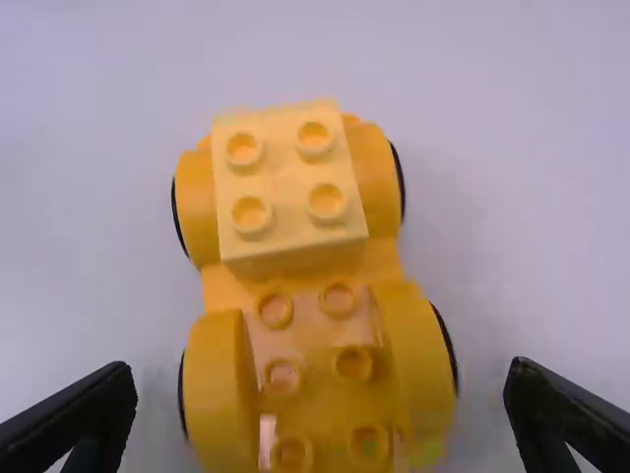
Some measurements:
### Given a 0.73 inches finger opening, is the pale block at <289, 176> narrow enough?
nope

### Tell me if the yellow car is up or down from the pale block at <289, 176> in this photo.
down

